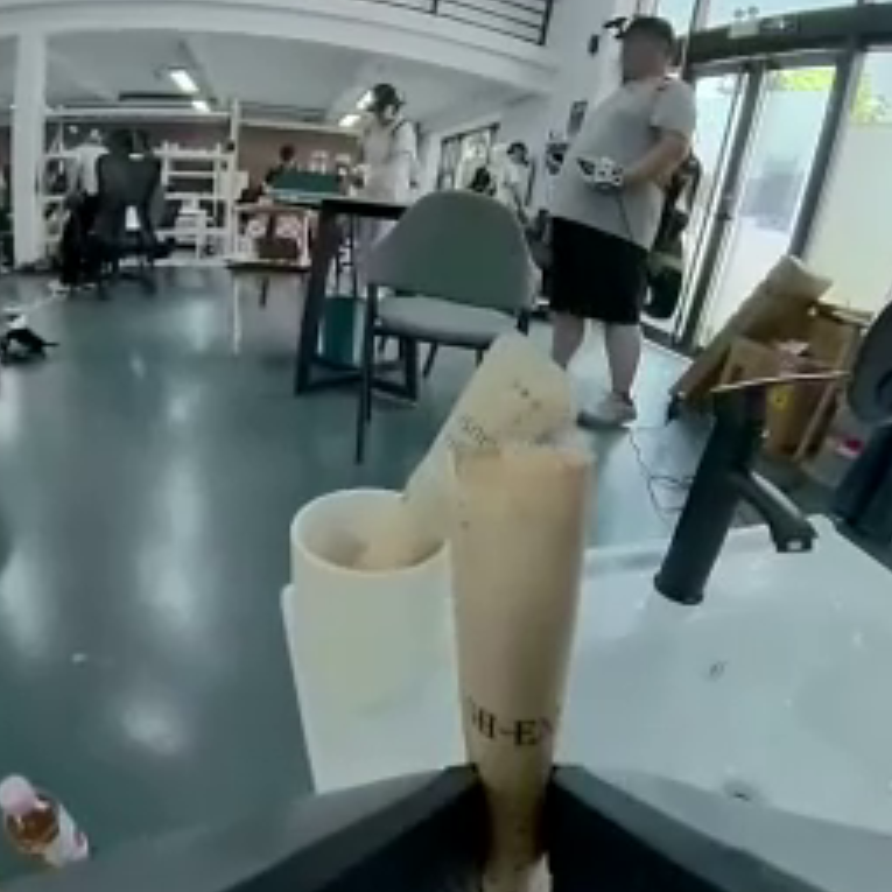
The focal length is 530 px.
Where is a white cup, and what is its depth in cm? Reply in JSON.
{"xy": [369, 627], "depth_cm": 25.0}
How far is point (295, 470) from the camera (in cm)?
145.6
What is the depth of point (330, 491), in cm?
138.7
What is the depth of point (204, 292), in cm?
348.5
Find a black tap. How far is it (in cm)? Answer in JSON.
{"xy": [729, 477], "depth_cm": 36.3}
